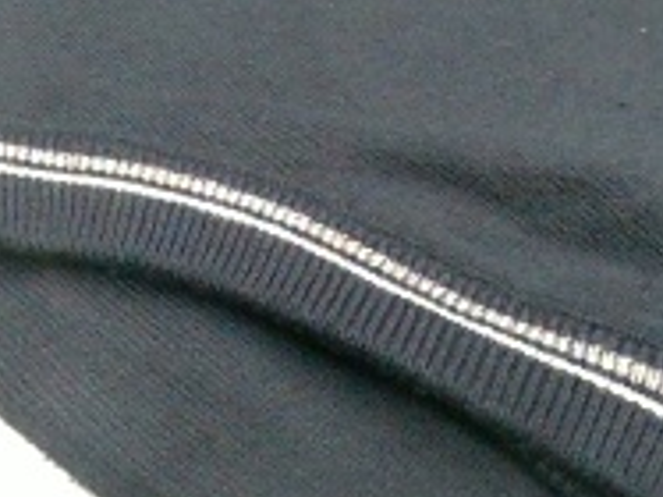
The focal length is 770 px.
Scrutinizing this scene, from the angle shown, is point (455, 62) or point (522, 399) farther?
point (455, 62)

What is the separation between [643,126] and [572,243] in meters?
0.045

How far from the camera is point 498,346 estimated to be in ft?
0.414

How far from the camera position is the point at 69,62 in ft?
0.605

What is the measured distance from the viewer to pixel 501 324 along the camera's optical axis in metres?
0.129

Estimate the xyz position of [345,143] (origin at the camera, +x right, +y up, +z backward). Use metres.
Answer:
(0.003, 0.024, -0.177)

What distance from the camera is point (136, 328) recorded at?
0.131m

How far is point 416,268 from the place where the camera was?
138 mm

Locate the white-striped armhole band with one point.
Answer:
[395, 278]

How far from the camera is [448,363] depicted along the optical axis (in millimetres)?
127

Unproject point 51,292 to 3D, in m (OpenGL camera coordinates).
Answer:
(-0.049, -0.008, -0.134)

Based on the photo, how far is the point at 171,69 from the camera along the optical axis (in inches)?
7.46

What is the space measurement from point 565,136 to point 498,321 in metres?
0.074

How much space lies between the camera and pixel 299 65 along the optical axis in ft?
0.644

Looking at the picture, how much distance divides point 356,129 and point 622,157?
6.2cm

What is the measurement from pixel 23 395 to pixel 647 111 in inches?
6.36

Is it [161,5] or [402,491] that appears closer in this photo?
[402,491]

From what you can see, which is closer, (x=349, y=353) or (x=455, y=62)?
(x=349, y=353)
